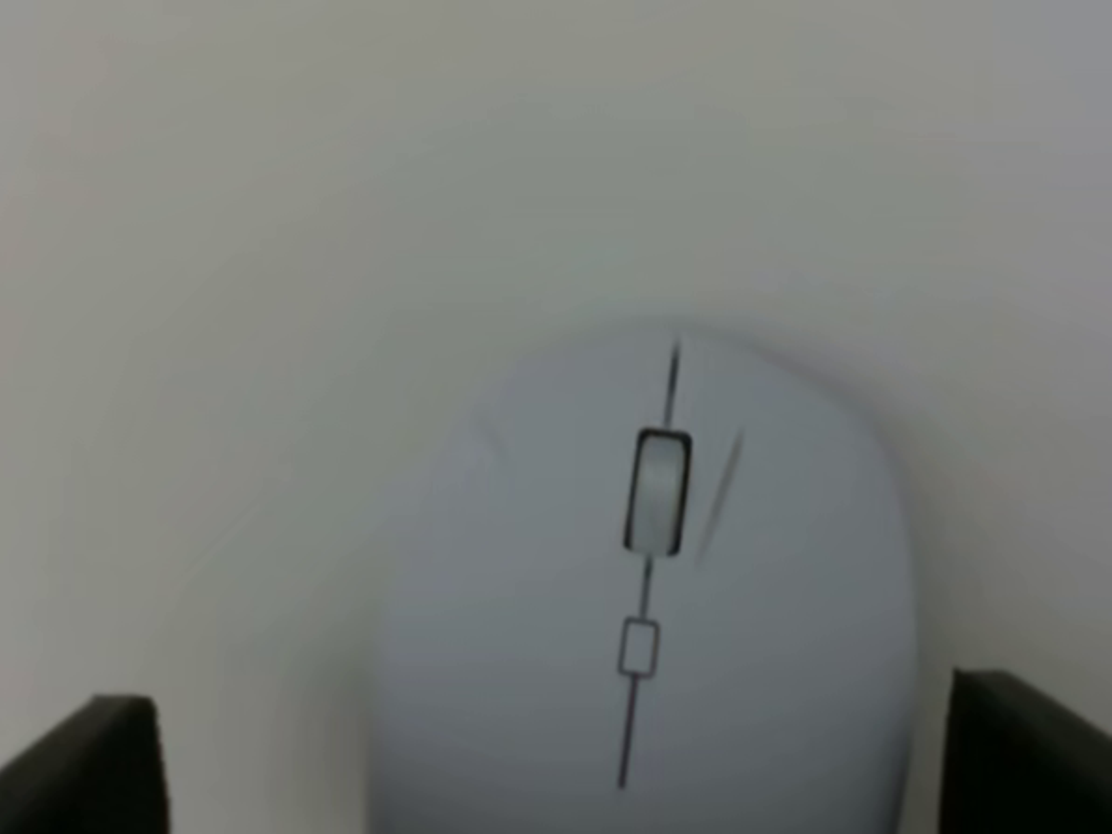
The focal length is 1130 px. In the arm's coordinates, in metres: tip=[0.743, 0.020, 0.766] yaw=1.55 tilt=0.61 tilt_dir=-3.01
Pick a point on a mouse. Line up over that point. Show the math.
Mouse: pixel (646, 663)
Spot straight below the gripper: (551, 725)
Offset right in the image ≈ 0.012 m
Offset up in the image ≈ 0.007 m
Image right, in the arm's axes = (cos(yaw), sin(yaw)) = (cos(1.55), sin(1.55)) = (0.021, 1.000)
Image up, in the arm's axes = (-sin(yaw), cos(yaw)) = (-1.000, 0.021)
Move = offset right * image right + offset up * image up = 0.012 * (0.021, 1.000) + 0.007 * (-1.000, 0.021) = (-0.007, 0.012) m
Goal = tip + move = (0.743, 0.020) + (-0.007, 0.012) = (0.736, 0.032) m
Length of the move = sqrt((-0.007)^2 + 0.012^2) = 0.014 m
Lined up before moving (within 0.02 m)? 0.014 < 0.02, so yes
